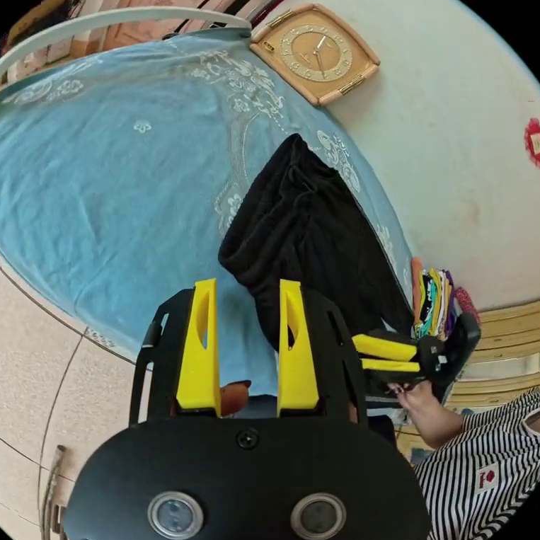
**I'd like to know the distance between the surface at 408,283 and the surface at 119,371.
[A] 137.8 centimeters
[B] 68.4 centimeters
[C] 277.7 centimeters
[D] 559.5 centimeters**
A

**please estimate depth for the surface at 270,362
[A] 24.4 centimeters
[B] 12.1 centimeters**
A

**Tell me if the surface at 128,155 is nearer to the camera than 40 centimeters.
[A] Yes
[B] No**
A

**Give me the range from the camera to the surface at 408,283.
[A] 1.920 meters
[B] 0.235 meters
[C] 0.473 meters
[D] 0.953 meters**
D

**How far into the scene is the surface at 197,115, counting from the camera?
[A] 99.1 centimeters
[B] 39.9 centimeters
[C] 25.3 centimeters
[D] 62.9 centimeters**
C

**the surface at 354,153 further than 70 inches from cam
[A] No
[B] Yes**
A

